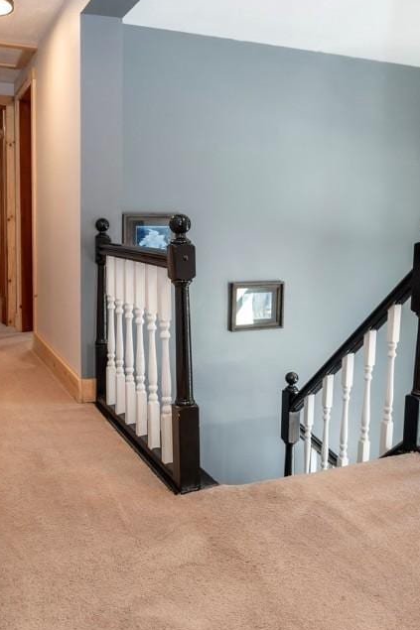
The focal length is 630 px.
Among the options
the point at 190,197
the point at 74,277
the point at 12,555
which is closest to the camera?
the point at 12,555

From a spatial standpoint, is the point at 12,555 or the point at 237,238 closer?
the point at 12,555

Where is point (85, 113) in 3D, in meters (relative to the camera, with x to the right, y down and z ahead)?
(-0.65, -1.05, 3.23)

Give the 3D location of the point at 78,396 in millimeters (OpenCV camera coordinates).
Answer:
(-697, 432, 3350)

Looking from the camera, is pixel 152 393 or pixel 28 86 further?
pixel 28 86

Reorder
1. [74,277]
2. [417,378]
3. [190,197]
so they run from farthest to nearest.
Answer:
[190,197], [74,277], [417,378]

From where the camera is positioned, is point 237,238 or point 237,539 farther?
point 237,238

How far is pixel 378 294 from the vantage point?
5047 millimetres

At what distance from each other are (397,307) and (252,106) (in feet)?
7.57

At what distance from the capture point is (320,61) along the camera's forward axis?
4.59 meters

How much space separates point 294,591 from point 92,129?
8.14ft

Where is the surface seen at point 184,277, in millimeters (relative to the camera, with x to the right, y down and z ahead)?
(-91, -132, 2200)

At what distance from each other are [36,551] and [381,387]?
3.72m

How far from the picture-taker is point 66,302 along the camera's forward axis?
374 cm

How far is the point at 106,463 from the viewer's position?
8.16 ft

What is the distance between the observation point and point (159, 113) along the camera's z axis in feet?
13.6

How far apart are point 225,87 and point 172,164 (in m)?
0.68

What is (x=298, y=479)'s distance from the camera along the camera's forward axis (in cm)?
228

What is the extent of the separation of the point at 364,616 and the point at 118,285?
190 cm

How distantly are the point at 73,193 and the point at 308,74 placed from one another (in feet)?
7.05

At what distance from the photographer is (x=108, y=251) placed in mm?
3083

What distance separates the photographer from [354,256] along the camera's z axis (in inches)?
193

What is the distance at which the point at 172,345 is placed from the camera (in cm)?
417
